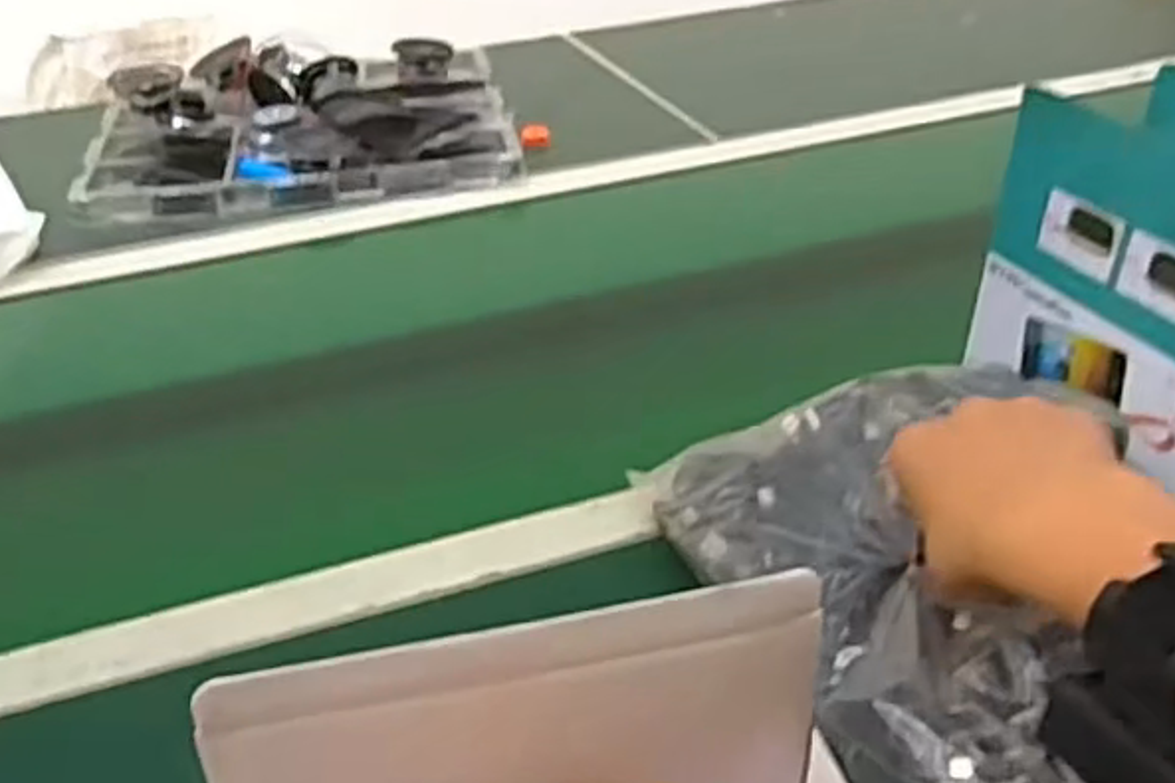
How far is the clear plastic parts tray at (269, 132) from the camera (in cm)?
107.1
